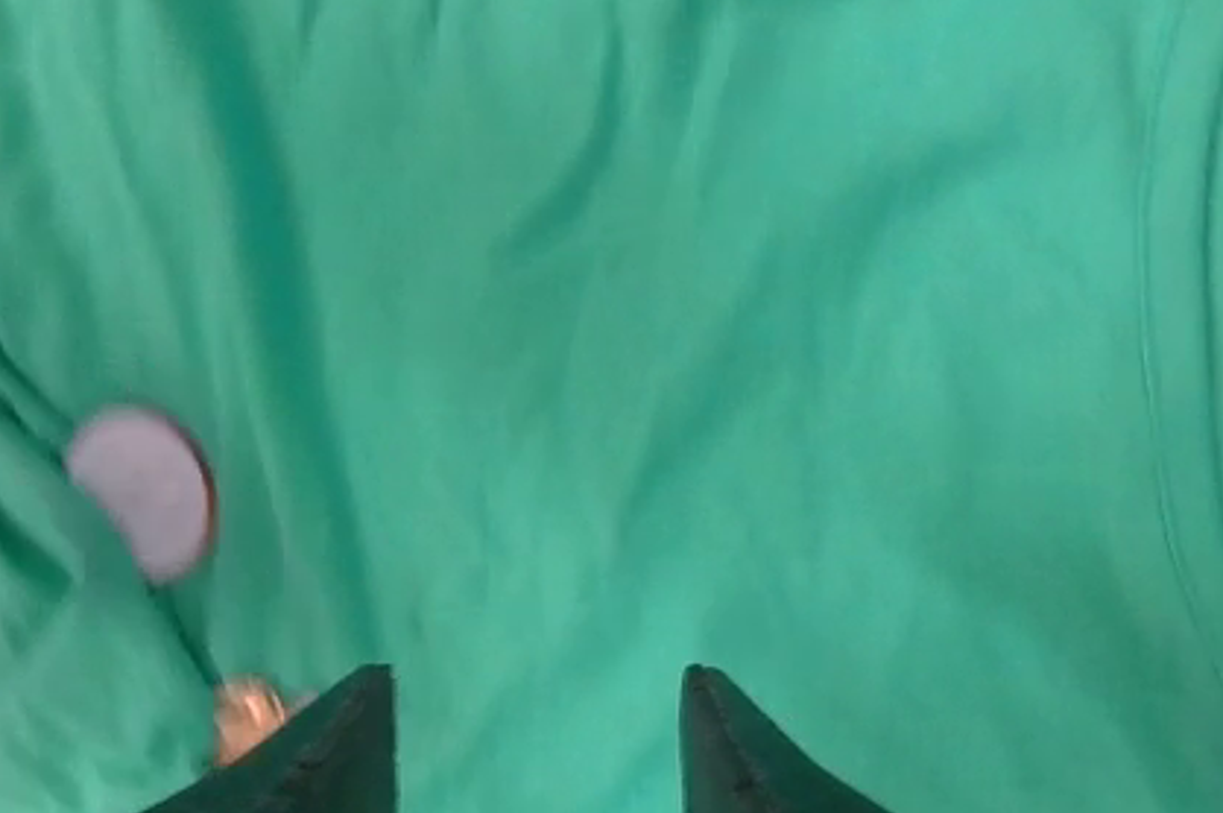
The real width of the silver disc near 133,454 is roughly 43 millimetres.
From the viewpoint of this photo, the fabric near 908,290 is 195 millimetres away.
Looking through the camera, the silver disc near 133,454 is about 284 millimetres away.
